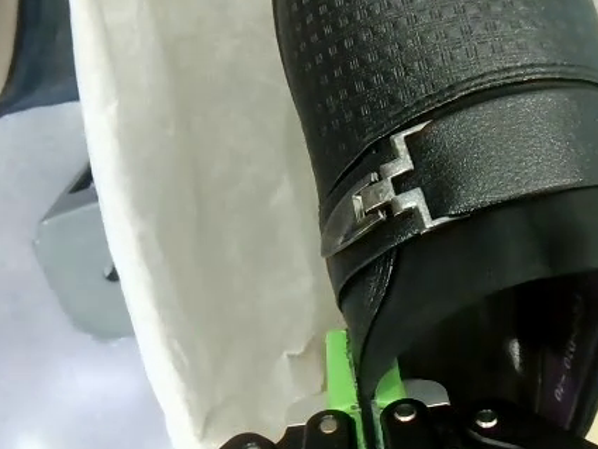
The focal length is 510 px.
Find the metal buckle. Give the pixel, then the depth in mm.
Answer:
[390, 189], 110 mm

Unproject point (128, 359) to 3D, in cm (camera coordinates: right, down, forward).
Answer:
(-50.1, 39.9, 141.7)

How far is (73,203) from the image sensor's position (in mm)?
819

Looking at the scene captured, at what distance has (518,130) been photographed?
0.098m

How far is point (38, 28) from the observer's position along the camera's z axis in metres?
0.389

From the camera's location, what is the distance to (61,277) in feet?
2.781

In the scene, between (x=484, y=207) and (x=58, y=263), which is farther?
(x=58, y=263)

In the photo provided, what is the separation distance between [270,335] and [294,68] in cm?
12.2

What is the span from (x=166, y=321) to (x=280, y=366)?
0.237ft

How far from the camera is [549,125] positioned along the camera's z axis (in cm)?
9.7

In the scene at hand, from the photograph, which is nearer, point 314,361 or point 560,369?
point 560,369

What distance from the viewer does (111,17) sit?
0.450 ft

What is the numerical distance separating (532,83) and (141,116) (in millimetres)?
112

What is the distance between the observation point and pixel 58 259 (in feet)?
2.743

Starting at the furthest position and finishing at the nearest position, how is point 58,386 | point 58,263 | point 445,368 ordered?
point 58,386, point 58,263, point 445,368

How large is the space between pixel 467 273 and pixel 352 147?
40 millimetres

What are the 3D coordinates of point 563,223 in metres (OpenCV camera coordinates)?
(0.054, 0.000, 0.095)

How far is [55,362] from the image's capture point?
56.48 inches
